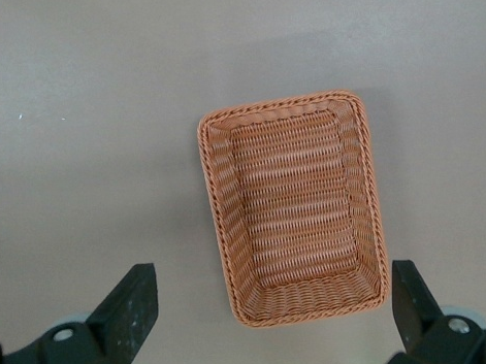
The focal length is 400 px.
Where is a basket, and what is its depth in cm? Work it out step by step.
Position in the image: (286, 162)
Edge pixels: (277, 100), (314, 319)
Apparent size = √((314 − 277)² + (319 − 100)²) = 222 px
Actual size ≈ 33.3 cm
Depth = focal length × actual size ÷ apparent size = 400 × 33.3 ÷ 222 = 60.0 cm
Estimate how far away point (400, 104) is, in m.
0.633
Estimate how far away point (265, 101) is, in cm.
58.2
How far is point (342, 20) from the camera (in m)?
0.620
